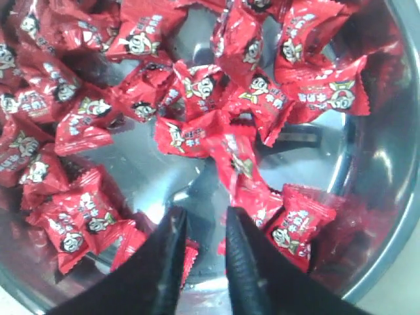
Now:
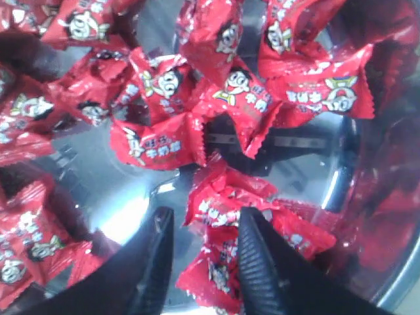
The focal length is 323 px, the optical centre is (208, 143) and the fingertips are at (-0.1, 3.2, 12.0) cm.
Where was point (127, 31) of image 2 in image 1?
[169, 48]
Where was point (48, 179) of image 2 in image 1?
[101, 167]
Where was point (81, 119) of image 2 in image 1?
[130, 118]
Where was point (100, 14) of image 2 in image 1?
[152, 34]
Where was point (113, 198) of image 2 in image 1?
[154, 184]
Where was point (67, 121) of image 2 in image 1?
[118, 120]
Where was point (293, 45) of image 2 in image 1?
[303, 57]
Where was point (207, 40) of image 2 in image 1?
[236, 53]
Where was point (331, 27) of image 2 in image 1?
[334, 42]
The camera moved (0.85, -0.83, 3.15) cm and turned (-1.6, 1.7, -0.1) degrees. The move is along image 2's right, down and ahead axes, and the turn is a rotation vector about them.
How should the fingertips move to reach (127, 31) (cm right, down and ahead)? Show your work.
In image 1: (169, 48)
Lens distortion: small
With the camera's turn undone = (169, 48) rotated by (1.6, -1.7, 0.1) degrees = (159, 38)
Disparity in x = 159 - 127 = 32 px
Pixels from centre = 159 - 208 = -49 px
Depth = (focal length * move right - pixels from centre * move ahead) / disparity = (323 * 0.85 - (-49) * 3.15) / 32 = (274.55 - (-154.35)) / 32 = 428.9 / 32 = 13.4 cm
Right of the camera = (x - centre x) * depth / focal length = (127 - 208) * 13.4 / 323 = -3.4 cm
Down from the camera = (y - centre y) * depth / focal length = (31 - 143) * 13.4 / 323 = -4.6 cm
From the fingertips = (right, down, depth) - fingertips = (-3.4, -4.6, 13.4) - (-0.1, 3.2, 12.0) = (-3.3, -7.8, 1.4) cm
Would the fingertips close on that exact spot? no
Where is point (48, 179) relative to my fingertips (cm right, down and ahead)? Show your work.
In image 1: (101, 167)
Lens distortion: small
With the camera's turn undone = (101, 167) rotated by (1.6, -1.7, 0.1) degrees = (90, 158)
Disparity in x = 90 - 48 = 42 px
Pixels from centre = 90 - 208 = -118 px
Depth = (focal length * move right - pixels from centre * move ahead) / disparity = (323 * 0.85 - (-118) * 3.15) / 42 = (274.55 - (-371.7)) / 42 = 646.25 / 42 = 15.4 cm
Right of the camera = (x - centre x) * depth / focal length = (48 - 208) * 15.4 / 323 = -7.6 cm
Down from the camera = (y - centre y) * depth / focal length = (179 - 143) * 15.4 / 323 = 1.7 cm
From the fingertips = (right, down, depth) - fingertips = (-7.6, 1.7, 15.4) - (-0.1, 3.2, 12.0) = (-7.5, -1.5, 3.4) cm
Would the fingertips close on that exact spot? no
